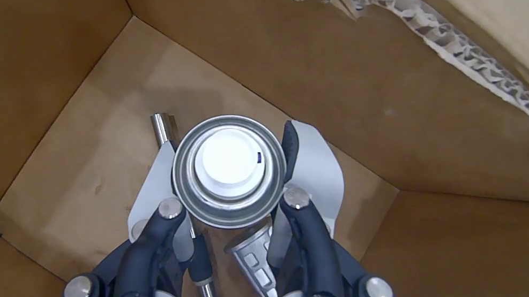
In the real scene, the metal spray can @ (229, 191) and the dark grip @ (200, 264) are separated by 12 cm, point to point.
The metal spray can appears at a camera distance of 10 cm.
The metal spray can measures 4 cm across.
